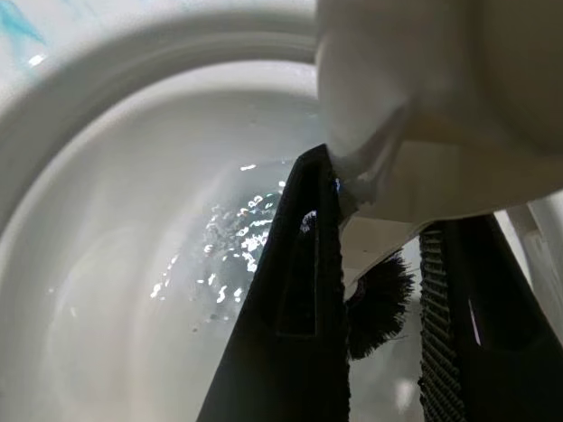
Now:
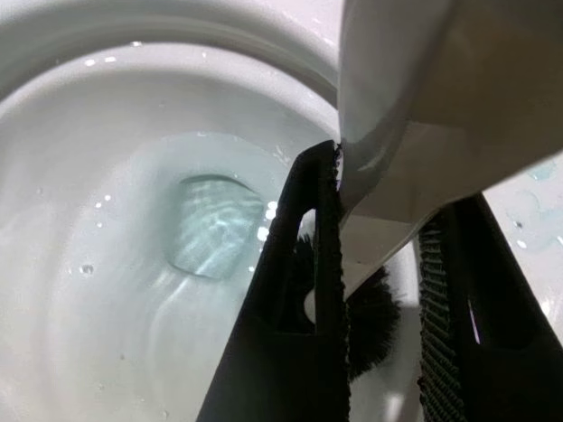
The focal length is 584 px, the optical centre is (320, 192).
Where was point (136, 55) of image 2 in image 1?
[236, 73]
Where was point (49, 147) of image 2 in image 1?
[137, 169]
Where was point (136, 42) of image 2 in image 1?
[238, 59]
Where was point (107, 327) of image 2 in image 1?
[187, 355]
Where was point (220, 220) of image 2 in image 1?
hidden
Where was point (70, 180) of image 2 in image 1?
[156, 202]
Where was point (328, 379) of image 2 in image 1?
on the gripper
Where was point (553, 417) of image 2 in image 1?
on the gripper
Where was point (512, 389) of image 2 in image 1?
on the gripper
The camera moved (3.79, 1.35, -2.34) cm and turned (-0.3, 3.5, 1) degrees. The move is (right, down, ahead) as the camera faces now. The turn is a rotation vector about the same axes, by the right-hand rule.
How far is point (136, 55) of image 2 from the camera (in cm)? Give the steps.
In image 1: (236, 73)
Lens distortion: small
Corrected for the turn = (236, 73) rotated by (0.3, -3.5, -1) degrees = (197, 70)
Disparity in x = 197 - 136 = 61 px
Pixels from centre = 197 - 320 = -123 px
Depth = (focal length * move right - pixels from centre * move ahead) / disparity = (584 * 3.79 - (-123) * (-2.34)) / 61 = (2213.36 - 287.82) / 61 = 1925.54 / 61 = 31.6 cm
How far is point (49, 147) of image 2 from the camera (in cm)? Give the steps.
In image 1: (137, 169)
Lens distortion: small
Corrected for the turn = (137, 169) rotated by (0.3, -3.5, -1) degrees = (97, 169)
Disparity in x = 97 - 49 = 48 px
Pixels from centre = 97 - 320 = -223 px
Depth = (focal length * move right - pixels from centre * move ahead) / disparity = (584 * 3.79 - (-223) * (-2.34)) / 48 = (2213.36 - 521.82) / 48 = 1691.54 / 48 = 35.2 cm
